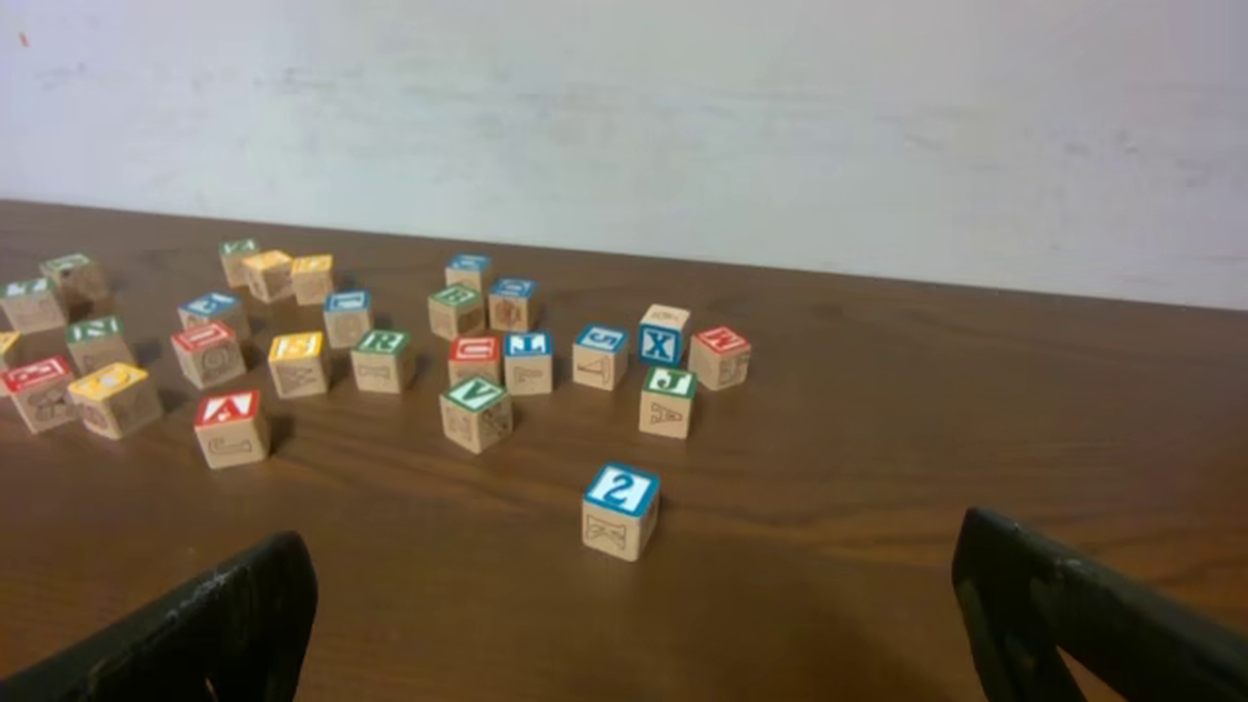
[request] From the camera's view, to catch the blue-faced cube at (599,350) before it topples sideways into the yellow block at (114,377), put the support on its right or left side?
[reply] left
[request] To move the yellow block at (114,377) onto the spot of the blue-faced cube at (599,350) by the shortest path, which way does it go in the image, right or left?
[reply] right
